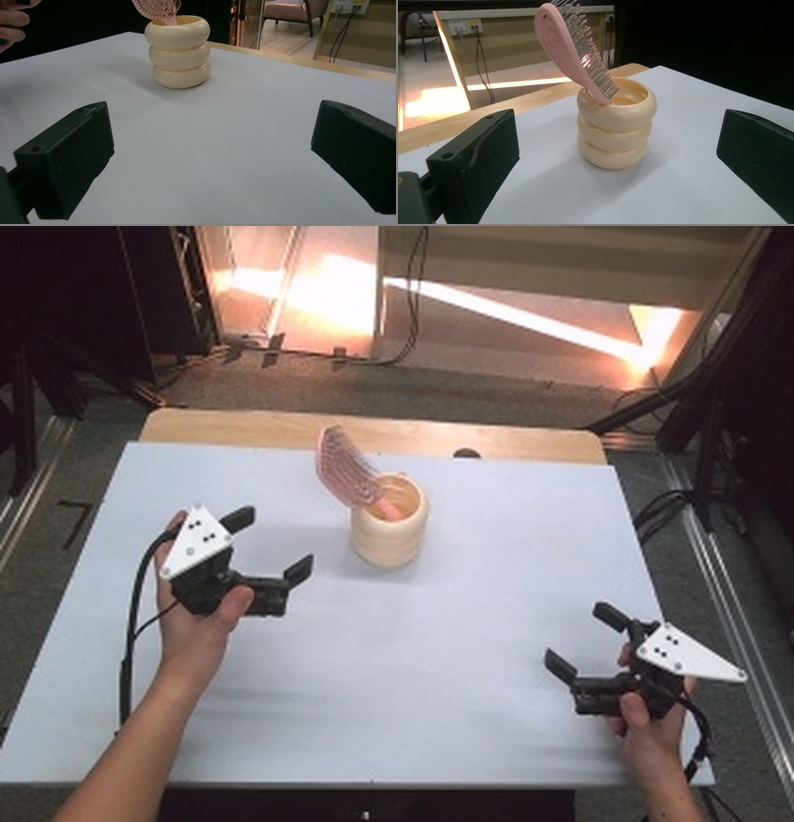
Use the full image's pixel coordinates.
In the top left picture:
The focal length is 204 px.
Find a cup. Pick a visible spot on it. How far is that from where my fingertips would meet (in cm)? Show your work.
Where the fingertips would meet: pixel (213, 123), depth ~ 11.2 cm
Cup: pixel (177, 51), depth ~ 30.2 cm
Forward = object depth - fingertip depth = 30.2 - 11.2 = 19.0 cm
Right of the fingertips ~ -3.8 cm
Down from the fingertips ~ -9.6 cm
Distance = sqrt(forward**2 + right**2 + down**2) = sqrt(19.0**2 + (-3.8)**2 + (-9.6)**2) = 21.6 cm
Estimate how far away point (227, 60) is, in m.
0.44
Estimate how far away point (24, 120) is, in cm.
28.5
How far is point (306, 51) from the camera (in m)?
2.40
